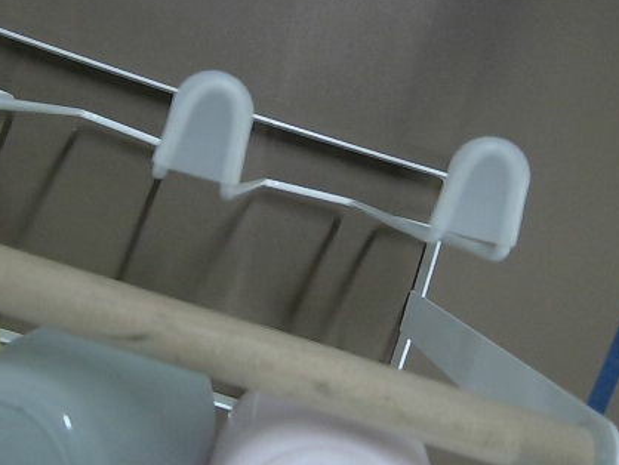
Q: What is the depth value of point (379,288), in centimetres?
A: roughly 32.8 cm
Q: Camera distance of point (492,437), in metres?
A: roughly 0.153 m
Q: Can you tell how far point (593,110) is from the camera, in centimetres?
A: roughly 33.3 cm
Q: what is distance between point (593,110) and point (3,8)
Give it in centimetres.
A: roughly 27.9 cm
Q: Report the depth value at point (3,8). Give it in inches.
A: roughly 11.7 in
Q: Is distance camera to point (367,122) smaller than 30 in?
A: yes
